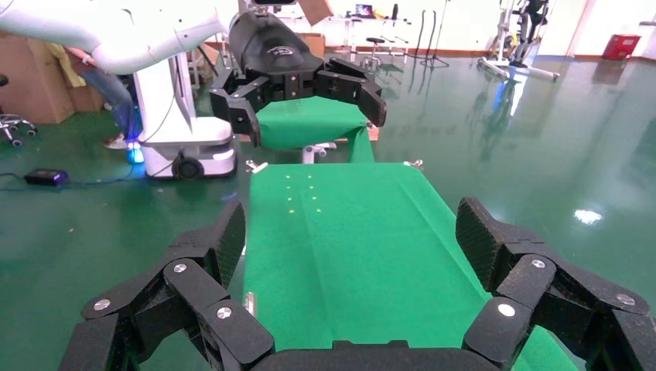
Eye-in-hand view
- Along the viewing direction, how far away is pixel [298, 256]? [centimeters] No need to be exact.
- About 78 centimeters.
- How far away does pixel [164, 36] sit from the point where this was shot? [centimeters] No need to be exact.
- 48 centimeters from the camera.
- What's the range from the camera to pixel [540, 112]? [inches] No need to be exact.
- I'd say 122 inches.
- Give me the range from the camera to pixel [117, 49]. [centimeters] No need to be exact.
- It's 50 centimeters away.
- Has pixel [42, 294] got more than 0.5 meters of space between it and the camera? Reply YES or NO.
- YES
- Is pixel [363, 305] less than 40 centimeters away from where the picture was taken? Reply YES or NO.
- NO
